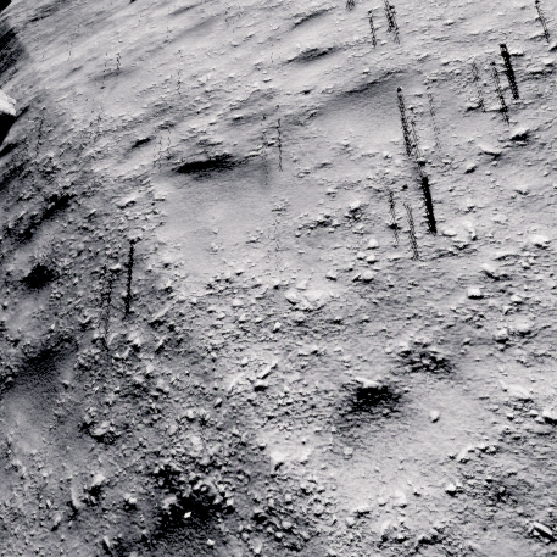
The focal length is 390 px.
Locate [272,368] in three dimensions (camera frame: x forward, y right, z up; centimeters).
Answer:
(262, -5, -60)

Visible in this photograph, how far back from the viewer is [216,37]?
5.96 metres

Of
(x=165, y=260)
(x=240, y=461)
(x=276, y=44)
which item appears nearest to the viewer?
(x=240, y=461)

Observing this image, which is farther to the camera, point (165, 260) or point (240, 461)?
point (165, 260)

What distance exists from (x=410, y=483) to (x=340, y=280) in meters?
1.32

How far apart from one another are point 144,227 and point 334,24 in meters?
3.56

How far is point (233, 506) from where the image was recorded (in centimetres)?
233

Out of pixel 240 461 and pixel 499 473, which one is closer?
pixel 499 473

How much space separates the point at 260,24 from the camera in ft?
18.6

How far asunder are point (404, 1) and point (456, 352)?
4415 millimetres

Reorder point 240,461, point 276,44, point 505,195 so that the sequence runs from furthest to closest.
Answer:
point 276,44
point 505,195
point 240,461

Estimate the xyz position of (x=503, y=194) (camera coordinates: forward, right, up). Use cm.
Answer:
(288, 160, 60)

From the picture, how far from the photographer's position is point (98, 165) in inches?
190

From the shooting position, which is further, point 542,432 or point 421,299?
point 421,299

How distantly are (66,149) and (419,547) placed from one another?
613 centimetres

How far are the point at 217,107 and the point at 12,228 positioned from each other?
334cm

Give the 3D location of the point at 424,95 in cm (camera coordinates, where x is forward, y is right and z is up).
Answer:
(366, 134, 169)

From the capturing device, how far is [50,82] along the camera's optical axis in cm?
743

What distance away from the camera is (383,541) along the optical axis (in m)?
1.98

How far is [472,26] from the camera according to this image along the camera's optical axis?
13.1ft

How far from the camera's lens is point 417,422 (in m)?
2.23

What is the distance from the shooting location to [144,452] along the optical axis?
9.05 feet

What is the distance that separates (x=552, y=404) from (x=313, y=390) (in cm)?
125
